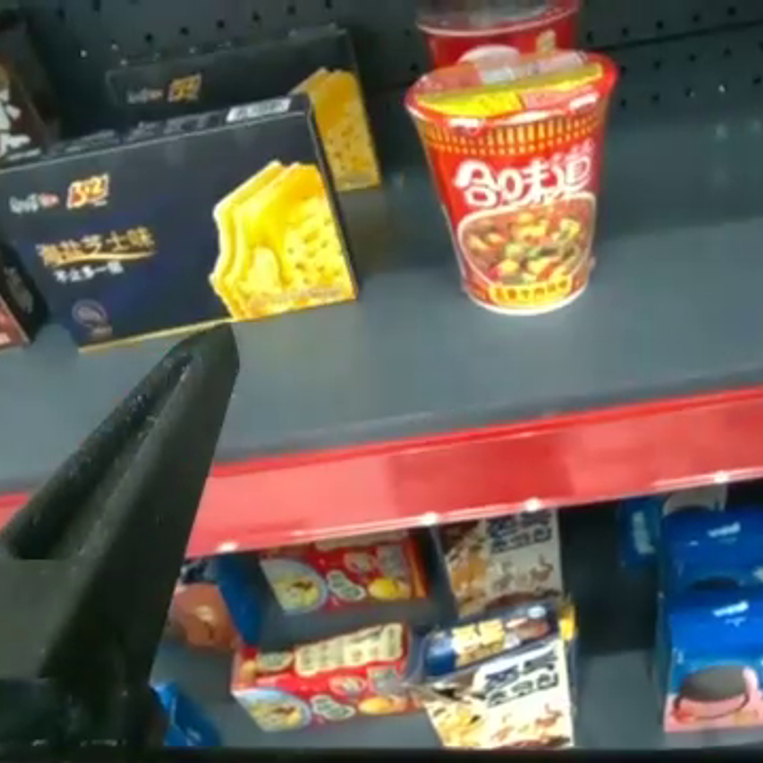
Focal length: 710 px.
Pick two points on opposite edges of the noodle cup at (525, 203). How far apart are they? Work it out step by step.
Physical span ≈ 11.6 cm
Opposite edges: (507, 62), (539, 312)
Span in pixels = √((539 − 507)² + (312 − 62)²) = 252 px
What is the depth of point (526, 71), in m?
0.316
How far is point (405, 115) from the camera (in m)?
0.490
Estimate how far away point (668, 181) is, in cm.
43.8
